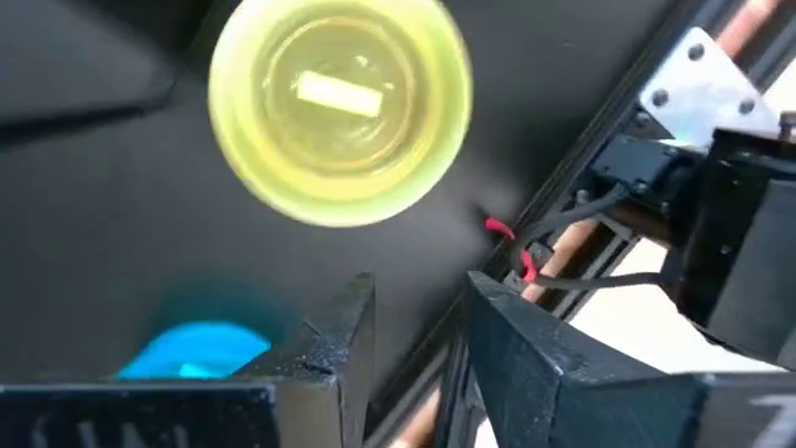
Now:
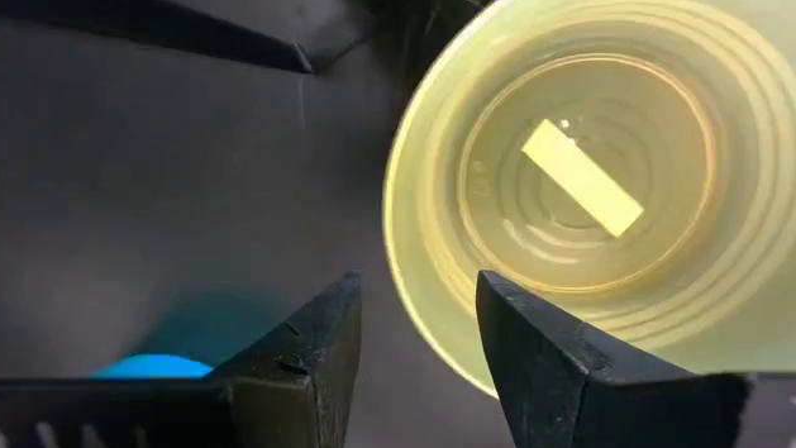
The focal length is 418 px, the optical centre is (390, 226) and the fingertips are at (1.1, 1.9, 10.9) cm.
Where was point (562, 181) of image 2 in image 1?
[328, 103]
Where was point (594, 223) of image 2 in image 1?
[360, 116]
